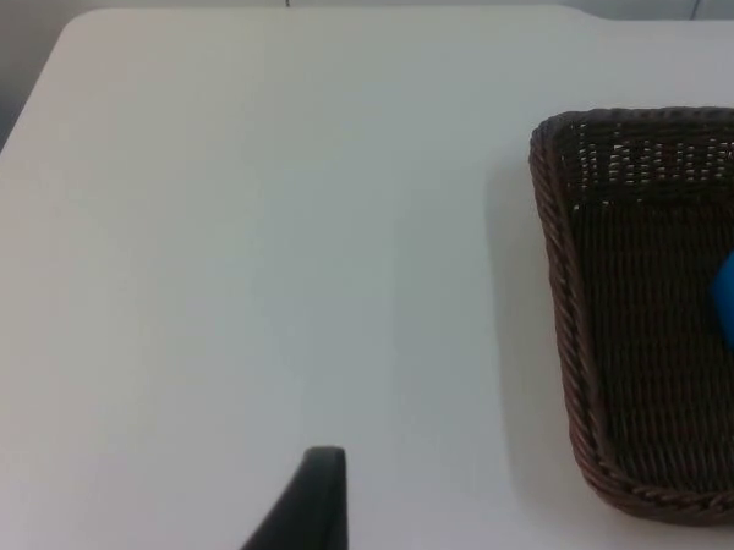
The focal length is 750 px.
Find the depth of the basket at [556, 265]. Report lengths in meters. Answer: It's about 0.431 m away.
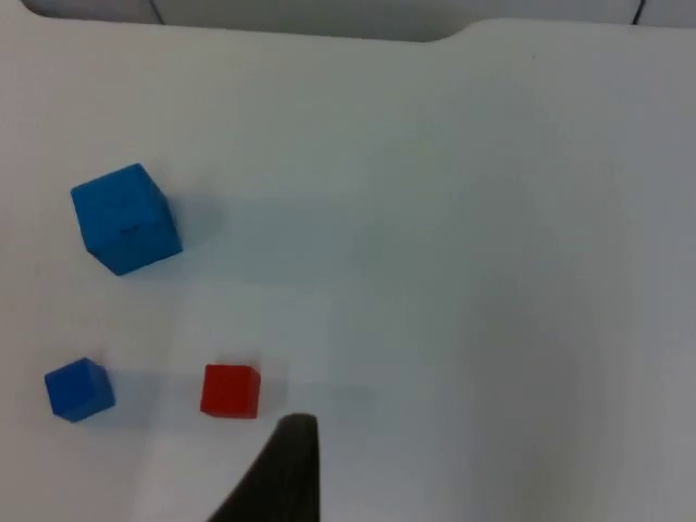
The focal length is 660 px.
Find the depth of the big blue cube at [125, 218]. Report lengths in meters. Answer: It's about 0.437 m away.
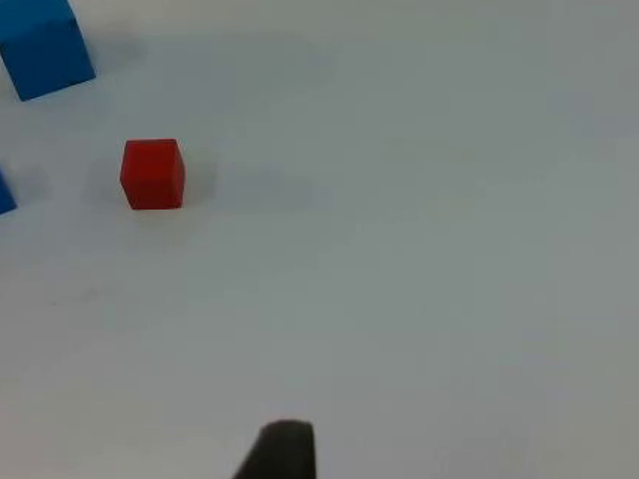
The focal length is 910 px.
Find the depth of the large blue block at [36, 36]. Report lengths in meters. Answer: It's about 0.567 m away.
